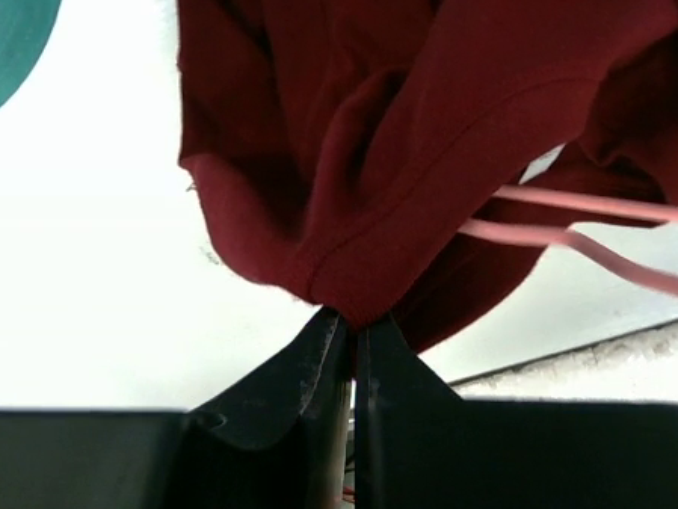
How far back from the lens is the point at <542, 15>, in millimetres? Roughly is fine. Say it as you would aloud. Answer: one hundred fifty-seven millimetres
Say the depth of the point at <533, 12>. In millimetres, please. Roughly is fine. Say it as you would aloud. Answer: one hundred fifty-eight millimetres
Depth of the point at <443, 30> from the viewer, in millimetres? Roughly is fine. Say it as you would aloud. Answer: one hundred sixty-five millimetres
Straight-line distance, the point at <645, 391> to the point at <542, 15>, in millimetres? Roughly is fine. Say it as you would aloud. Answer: three hundred thirty-one millimetres
